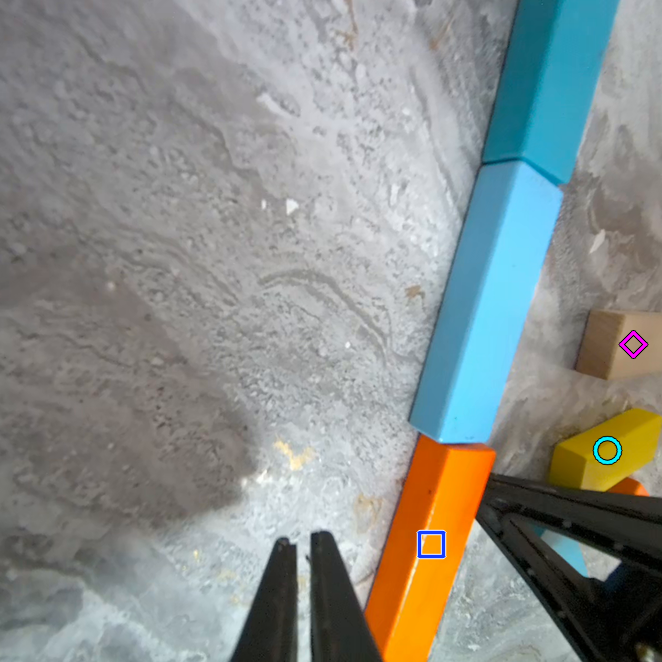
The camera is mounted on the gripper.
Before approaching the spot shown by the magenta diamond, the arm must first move 0.158 metres to the right and 0.006 metres up.
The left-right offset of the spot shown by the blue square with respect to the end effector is 0.045 metres to the right.
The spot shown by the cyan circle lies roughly 0.184 metres from the fingertips.
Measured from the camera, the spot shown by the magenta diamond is 0.177 metres away.
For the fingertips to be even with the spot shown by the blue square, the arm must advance 0.025 metres.
